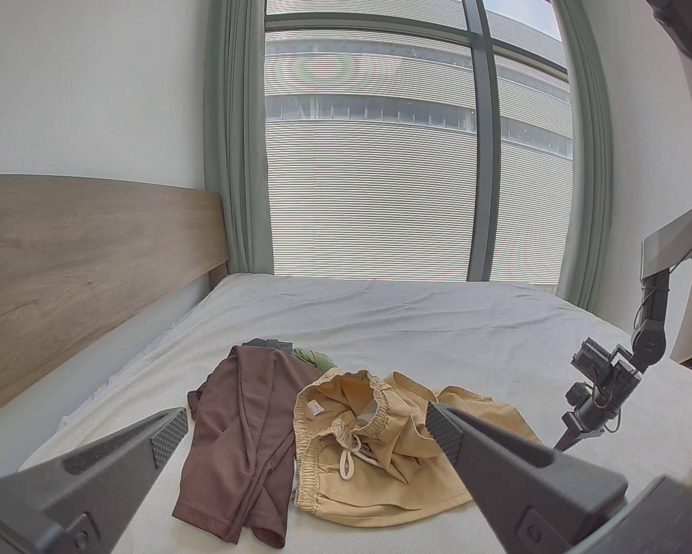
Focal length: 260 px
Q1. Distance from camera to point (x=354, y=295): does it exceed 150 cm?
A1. no

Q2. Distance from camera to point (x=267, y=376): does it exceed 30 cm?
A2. yes

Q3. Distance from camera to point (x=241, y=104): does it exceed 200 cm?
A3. no

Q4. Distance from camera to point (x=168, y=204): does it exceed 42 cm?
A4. yes

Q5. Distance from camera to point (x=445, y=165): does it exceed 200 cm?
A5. no

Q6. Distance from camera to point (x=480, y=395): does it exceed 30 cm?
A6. yes

